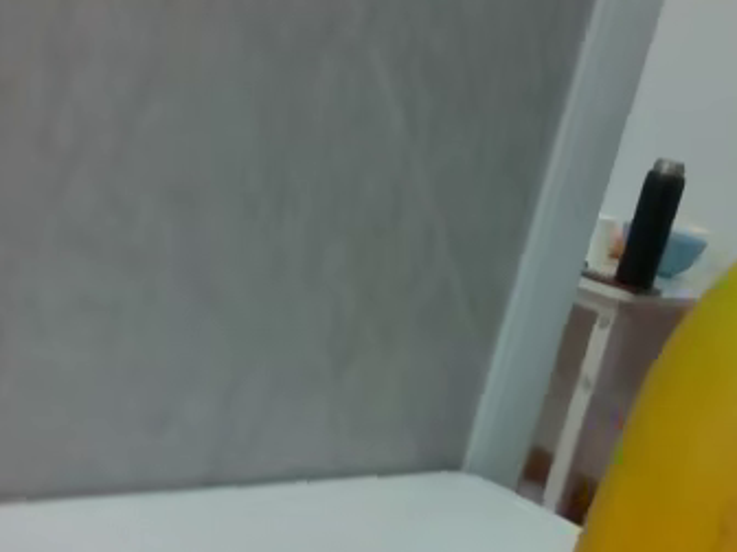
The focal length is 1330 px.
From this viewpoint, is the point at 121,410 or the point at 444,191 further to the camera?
the point at 444,191

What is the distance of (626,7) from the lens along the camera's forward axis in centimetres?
87.5

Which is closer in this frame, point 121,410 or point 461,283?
point 121,410

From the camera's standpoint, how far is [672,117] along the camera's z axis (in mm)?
2760

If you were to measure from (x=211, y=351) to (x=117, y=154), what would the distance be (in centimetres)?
13.3

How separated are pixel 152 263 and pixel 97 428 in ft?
0.300

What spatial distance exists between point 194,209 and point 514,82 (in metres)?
0.250

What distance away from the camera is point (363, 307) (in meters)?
0.808

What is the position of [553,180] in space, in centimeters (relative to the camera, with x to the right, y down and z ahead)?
(12.1, -6.2, 89.0)

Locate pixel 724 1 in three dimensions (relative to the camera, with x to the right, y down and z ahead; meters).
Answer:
(0.687, -0.530, 2.697)

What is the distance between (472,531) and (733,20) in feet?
6.847

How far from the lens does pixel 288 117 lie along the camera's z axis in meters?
0.726

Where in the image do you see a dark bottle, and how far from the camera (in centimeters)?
(659, 226), 241.0 centimeters

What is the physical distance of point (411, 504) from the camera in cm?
81.6

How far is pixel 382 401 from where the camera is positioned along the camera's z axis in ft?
2.772

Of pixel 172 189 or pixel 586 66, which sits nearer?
pixel 172 189

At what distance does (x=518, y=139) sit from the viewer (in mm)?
866

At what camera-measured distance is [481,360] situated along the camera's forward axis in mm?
914
